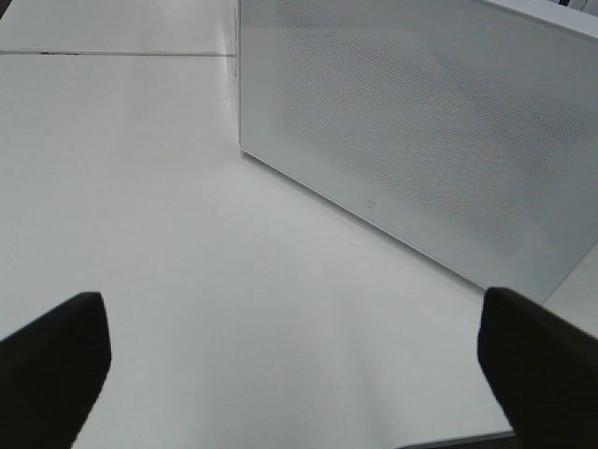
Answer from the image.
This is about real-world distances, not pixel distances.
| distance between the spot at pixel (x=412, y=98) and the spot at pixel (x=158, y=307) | 27.8cm. |
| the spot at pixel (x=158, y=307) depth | 41.1cm. |
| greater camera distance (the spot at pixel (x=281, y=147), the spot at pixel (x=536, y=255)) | The spot at pixel (x=281, y=147). |
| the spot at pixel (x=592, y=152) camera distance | 29.1cm. |
